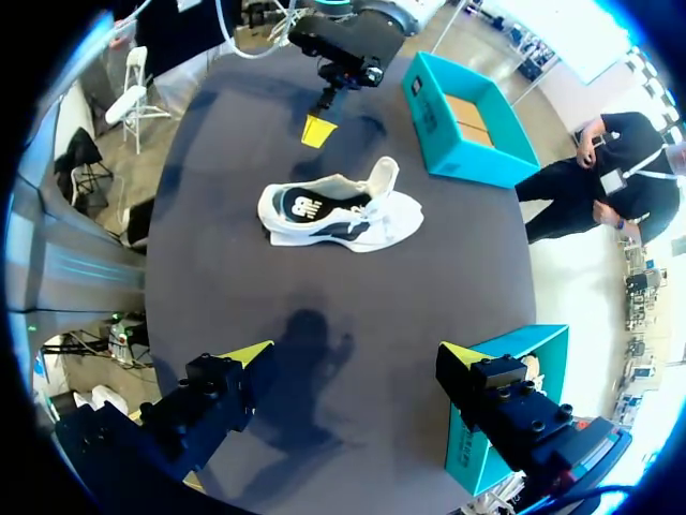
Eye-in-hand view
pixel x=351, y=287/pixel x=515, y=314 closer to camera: Pixel x=351, y=287.
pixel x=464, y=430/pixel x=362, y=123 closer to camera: Pixel x=464, y=430.
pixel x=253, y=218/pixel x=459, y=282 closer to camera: Pixel x=253, y=218.
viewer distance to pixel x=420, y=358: 0.412 metres.
